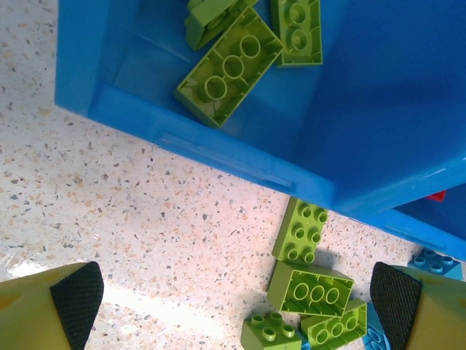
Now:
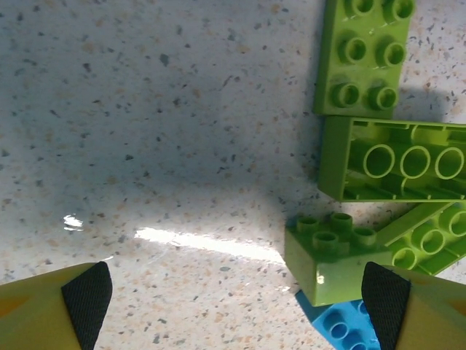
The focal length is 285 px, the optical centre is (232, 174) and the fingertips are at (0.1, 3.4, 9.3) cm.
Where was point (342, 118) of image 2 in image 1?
[288, 267]
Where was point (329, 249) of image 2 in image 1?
[271, 340]
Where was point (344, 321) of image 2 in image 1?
out of view
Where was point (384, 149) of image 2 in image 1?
[304, 285]
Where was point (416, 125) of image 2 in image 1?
[320, 275]
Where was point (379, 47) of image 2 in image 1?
[310, 232]
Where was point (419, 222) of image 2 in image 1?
[315, 325]
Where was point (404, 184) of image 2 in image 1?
[310, 304]
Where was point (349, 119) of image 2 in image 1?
[291, 269]
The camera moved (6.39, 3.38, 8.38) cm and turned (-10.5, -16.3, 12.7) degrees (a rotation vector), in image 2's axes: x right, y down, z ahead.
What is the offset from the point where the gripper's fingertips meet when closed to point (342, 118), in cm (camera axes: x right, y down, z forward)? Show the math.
Match in image 1: (288, 267)
Lens distortion: small
Without the rotation = (288, 267) rotated by (10.5, 16.3, -12.7) degrees = (391, 194)
Parallax in y = 194 - 118 = 76 px
Pixels from centre = 194 - 174 = 20 px
Depth = (focal length * move down - pixels from centre * move ahead) / parallax = (285 * 3.38 - 20 * 8.38) / 76 = (963.3 - 167.6) / 76 = 795.7 / 76 = 10.5 cm
Right of the camera = (x - centre x) * depth / focal length = (342 - 232) * 10.5 / 285 = 4.1 cm
Down from the camera = (y - centre y) * depth / focal length = (118 - 174) * 10.5 / 285 = -2.1 cm
Offset = (right, down, depth) - fingertips = (4.1, -2.1, 10.5) - (0.1, 3.4, 9.3) = (4.0, -5.5, 1.2) cm
Between the fingers? no
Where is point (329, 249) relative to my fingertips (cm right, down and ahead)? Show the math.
Match in image 1: (271, 340)
Lens distortion: small
Without the rotation = (271, 340) rotated by (10.5, 16.3, -12.7) degrees = (383, 267)
Parallax in x = 383 - 329 = 54 px
Pixels from centre = 383 - 232 = 151 px
Depth = (focal length * move right - pixels from centre * move ahead) / parallax = (285 * 6.39 - 151 * 8.38) / 54 = (1821.15 - 1265.38) / 54 = 555.77 / 54 = 10.3 cm
Right of the camera = (x - centre x) * depth / focal length = (329 - 232) * 10.3 / 285 = 3.5 cm
Down from the camera = (y - centre y) * depth / focal length = (249 - 174) * 10.3 / 285 = 2.7 cm
Offset = (right, down, depth) - fingertips = (3.5, 2.7, 10.3) - (0.1, 3.4, 9.3) = (3.4, -0.7, 1.0) cm
Between the fingers? maybe
